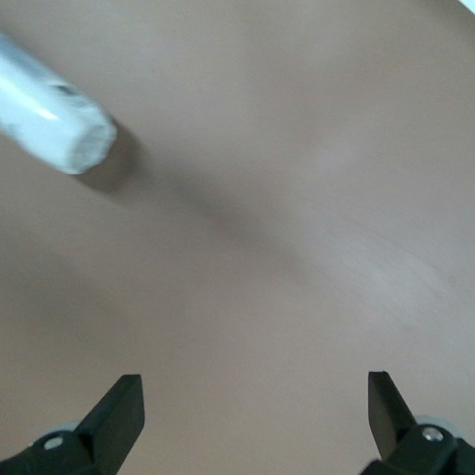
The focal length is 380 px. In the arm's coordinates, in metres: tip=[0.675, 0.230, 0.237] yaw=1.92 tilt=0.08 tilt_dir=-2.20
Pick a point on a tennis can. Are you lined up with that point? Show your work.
Tennis can: pixel (41, 100)
Going straight down, the gripper lands at: (279, 285)
Offset right in the picture ~ -0.186 m
Offset up in the picture ~ 0.167 m
Picture right, in the arm's axes = (cos(yaw), sin(yaw)) = (cos(1.92), sin(1.92)) = (-0.342, 0.940)
Picture up, in the arm's axes = (-sin(yaw), cos(yaw)) = (-0.940, -0.342)
Move = offset right * picture right + offset up * picture up = -0.186 * (-0.342, 0.940) + 0.167 * (-0.940, -0.342) = (-0.093, -0.232) m
Target = tip + move = (0.675, 0.230) + (-0.093, -0.232) = (0.582, -0.002) m
Distance to move = sqrt((-0.093)**2 + (-0.232)**2) = 0.250 m
Lined up (within 0.02 m)? 0.250 >= 0.02, so no
